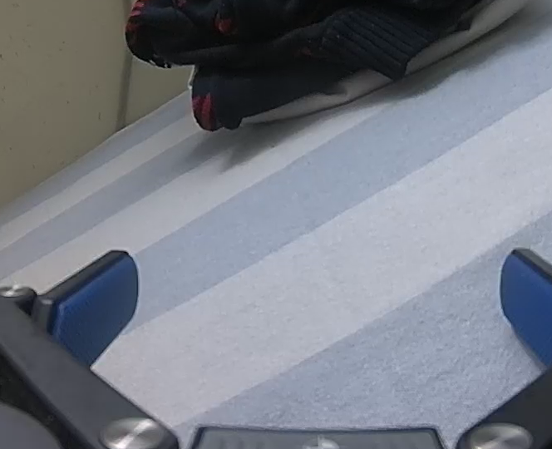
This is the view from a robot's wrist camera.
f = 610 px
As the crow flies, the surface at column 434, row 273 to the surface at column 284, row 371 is 5.5 cm.
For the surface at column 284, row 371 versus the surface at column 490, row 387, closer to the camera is the surface at column 490, row 387.
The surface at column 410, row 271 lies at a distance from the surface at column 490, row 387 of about 5.7 cm.
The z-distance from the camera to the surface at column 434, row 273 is 19.3 cm.
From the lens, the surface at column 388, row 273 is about 20.4 cm away.
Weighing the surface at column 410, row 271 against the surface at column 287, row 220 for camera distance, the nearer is the surface at column 410, row 271.
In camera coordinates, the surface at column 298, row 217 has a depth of 25.9 cm.
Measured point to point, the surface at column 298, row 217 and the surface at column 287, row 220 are 0.5 cm apart.
